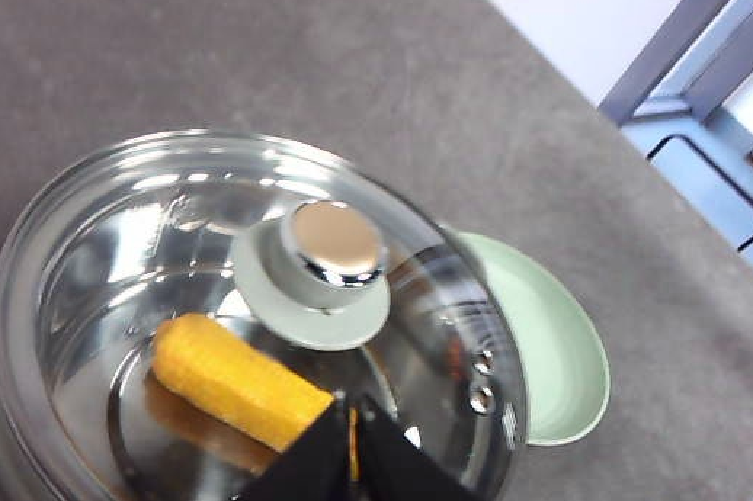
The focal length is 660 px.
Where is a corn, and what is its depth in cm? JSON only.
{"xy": [202, 362], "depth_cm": 33.1}
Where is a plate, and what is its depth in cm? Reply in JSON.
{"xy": [567, 376], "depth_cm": 55.3}
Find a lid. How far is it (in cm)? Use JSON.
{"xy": [170, 224], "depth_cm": 34.6}
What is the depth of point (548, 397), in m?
0.53
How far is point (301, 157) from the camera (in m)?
0.38
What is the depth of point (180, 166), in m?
0.34
